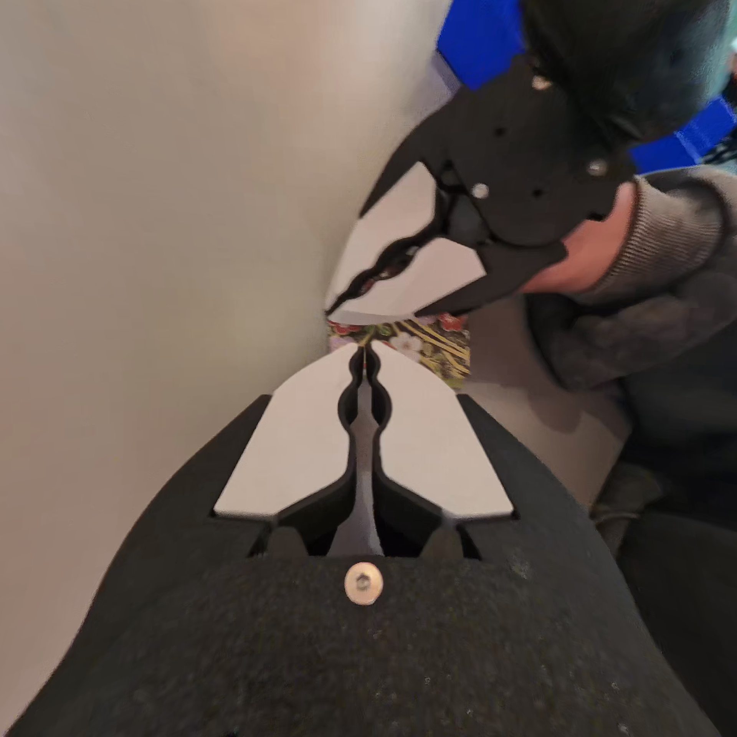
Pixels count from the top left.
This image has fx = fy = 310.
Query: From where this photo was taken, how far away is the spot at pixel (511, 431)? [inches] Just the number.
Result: 9.0
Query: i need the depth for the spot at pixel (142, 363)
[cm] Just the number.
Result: 15.2
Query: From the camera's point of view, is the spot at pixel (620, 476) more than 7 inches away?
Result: yes
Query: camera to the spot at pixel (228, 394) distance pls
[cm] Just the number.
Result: 16.3
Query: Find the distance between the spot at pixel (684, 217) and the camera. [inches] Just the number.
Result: 6.6
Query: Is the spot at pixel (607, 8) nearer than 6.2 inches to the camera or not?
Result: yes
